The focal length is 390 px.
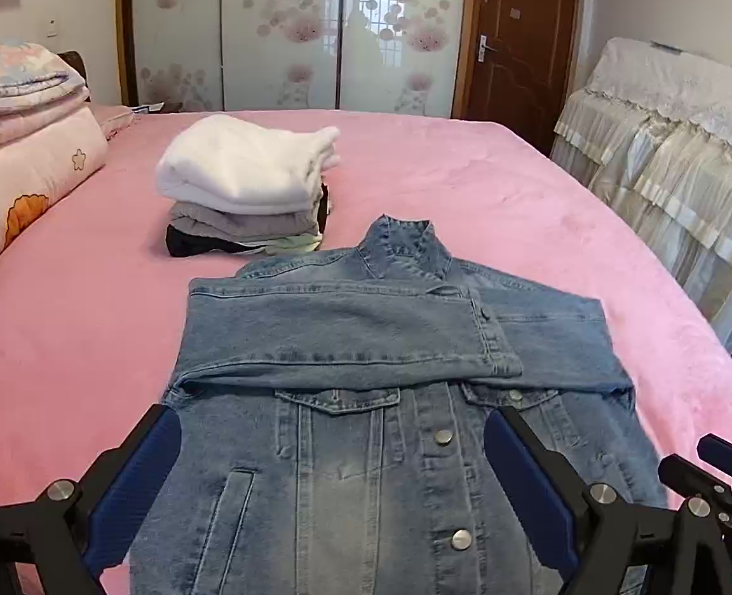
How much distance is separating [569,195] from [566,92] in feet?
7.627

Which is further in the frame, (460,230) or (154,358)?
(460,230)

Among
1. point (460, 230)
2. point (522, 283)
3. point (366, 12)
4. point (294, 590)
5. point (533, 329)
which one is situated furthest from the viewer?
point (366, 12)

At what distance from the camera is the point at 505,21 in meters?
2.223

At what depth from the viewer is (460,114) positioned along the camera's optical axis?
7.013 feet

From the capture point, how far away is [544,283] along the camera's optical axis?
593 millimetres

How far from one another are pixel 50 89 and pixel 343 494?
105.2 cm

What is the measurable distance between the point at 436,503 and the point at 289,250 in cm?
43.7

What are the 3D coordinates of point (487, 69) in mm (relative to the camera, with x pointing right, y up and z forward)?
(941, 1687, 2472)

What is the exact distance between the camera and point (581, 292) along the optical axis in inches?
22.96

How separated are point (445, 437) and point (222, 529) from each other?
221 millimetres

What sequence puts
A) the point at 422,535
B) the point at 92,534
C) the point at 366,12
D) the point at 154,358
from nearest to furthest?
the point at 92,534, the point at 422,535, the point at 154,358, the point at 366,12

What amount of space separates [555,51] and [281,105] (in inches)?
84.78

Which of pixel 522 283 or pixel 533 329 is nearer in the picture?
pixel 533 329

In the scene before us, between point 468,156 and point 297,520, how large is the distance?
43.90 inches

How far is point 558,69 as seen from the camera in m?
2.433

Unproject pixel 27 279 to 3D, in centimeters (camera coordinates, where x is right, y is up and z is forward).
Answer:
(-57.7, 3.4, 48.6)

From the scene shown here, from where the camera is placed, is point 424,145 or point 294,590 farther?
point 424,145

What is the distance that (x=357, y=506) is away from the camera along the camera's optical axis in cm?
29.6

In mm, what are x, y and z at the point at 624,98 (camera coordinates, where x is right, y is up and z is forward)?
(1235, 917, 1363)

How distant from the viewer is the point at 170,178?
524mm

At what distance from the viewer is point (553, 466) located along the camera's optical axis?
0.260ft

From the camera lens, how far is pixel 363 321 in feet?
1.546
